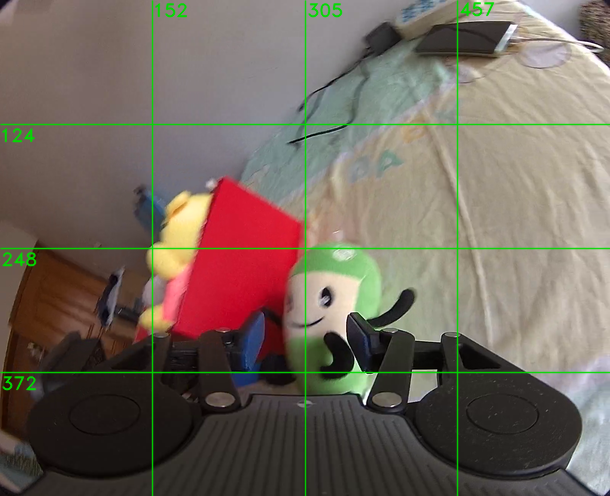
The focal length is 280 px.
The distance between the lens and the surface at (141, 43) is 485 millimeters.
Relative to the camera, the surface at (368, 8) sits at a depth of 406 millimeters.
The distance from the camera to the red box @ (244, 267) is 308 millimeters.
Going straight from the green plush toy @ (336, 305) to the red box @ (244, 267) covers 149 millimeters.
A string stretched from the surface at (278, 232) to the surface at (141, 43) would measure 638 millimeters.
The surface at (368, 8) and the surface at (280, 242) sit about 496 millimeters from each other.
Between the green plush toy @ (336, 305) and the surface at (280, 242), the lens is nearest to the green plush toy @ (336, 305).
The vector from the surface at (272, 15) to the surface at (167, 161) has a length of 625 millimeters.
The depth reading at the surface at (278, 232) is 363 millimeters.
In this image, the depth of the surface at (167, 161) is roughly 875 millimeters.
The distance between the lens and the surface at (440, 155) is 246 millimeters.
